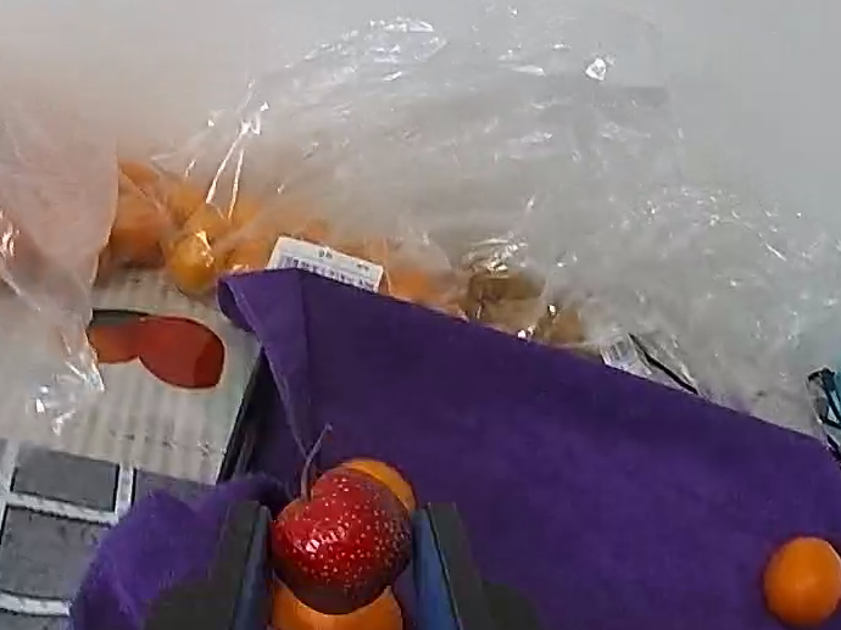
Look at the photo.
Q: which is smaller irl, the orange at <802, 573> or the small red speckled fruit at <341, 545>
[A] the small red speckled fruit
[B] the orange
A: [A]
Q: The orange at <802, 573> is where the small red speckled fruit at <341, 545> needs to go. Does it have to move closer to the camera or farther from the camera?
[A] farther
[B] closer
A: [A]
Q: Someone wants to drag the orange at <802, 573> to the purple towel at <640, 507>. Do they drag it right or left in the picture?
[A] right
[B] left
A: [B]
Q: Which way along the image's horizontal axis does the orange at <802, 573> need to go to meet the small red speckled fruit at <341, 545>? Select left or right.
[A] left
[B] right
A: [A]
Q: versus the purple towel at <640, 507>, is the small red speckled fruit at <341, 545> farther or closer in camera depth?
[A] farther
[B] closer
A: [B]
